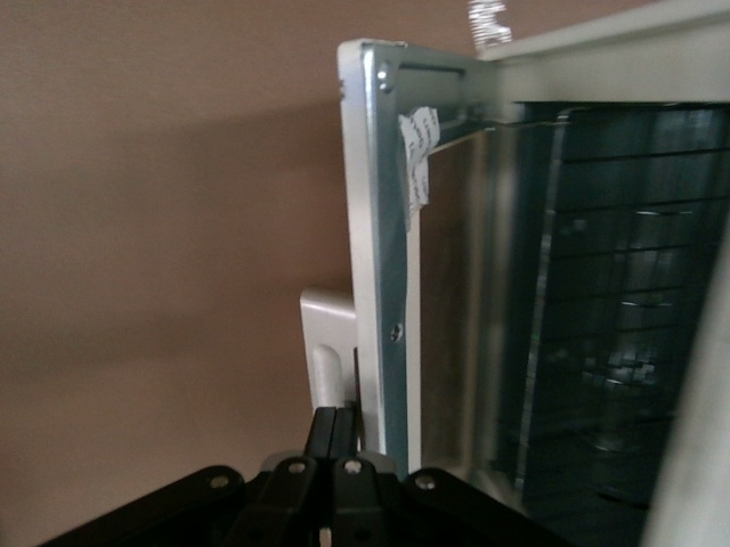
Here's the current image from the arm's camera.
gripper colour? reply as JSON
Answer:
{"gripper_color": "black"}
I need to know which of the spot at (353, 347) and the spot at (53, 400) is farther from the camera.
Answer:
The spot at (53, 400).
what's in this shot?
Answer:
A black gripper is up against a pale handle on an open, metal-framed door with a clear panel, next to a dark interior with wire racks.
The spot at (690, 129) further away than the pale handle located at (325, 348)? True or false?
Answer:
True.
Which is the closer of the two, the spot at (468, 315) or the spot at (252, 80)?
Answer:
The spot at (252, 80).
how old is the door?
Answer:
Can't tell its age from a photo.
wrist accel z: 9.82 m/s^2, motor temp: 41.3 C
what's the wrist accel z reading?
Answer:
9.82 m/s^2
Depth estimate for the spot at (162, 270), please. A rough figure will do.
Answer:
28 cm.
